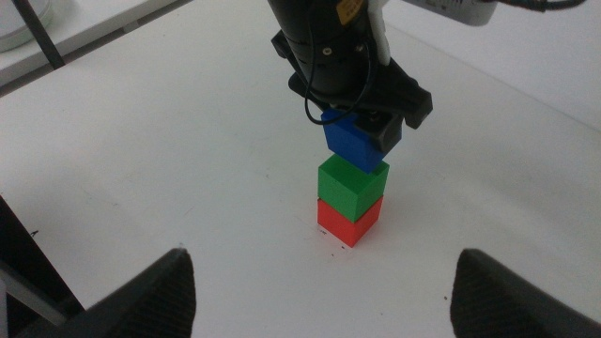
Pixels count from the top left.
The gap between the jaw tips and the red cube at (x=351, y=232) is about 34 cm.
To reach the green cube at (x=350, y=186), the hand has to go right.
Projected onto the approach axis, the distance from the fingertips to the green cube at (x=350, y=186) comes to 27 cm.
